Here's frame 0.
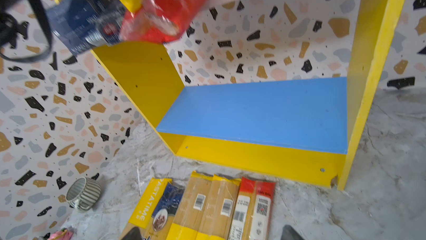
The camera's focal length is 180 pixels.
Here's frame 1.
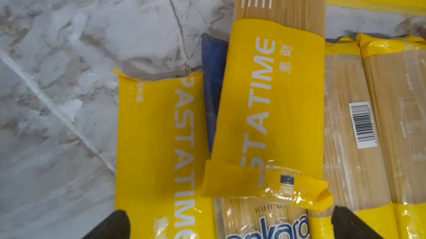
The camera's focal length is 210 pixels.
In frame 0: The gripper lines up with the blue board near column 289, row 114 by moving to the right.
